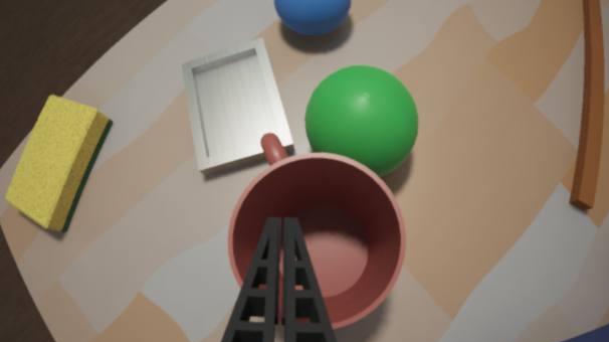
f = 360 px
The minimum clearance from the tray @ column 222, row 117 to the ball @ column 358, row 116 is 0.5 inches.
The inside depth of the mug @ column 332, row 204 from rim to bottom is 3.1 inches.
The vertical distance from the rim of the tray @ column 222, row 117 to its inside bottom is 0.3 inches.
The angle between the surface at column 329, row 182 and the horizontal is 87°.
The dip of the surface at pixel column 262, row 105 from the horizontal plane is 0°.
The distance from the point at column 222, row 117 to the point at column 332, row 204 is 3.9 inches.
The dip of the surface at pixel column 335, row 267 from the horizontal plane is 0°.
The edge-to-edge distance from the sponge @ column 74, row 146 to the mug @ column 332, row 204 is 5.7 inches.
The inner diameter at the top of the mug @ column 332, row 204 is 2.7 inches.
